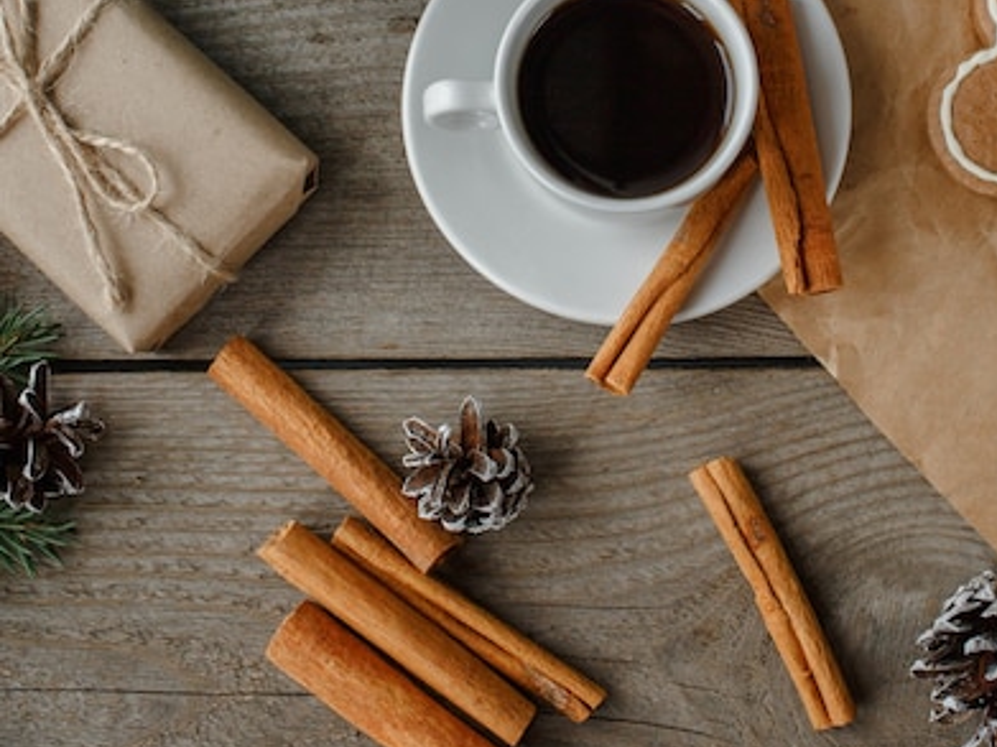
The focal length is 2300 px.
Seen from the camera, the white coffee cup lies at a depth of 64cm.
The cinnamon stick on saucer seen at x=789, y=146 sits 63cm from the camera.
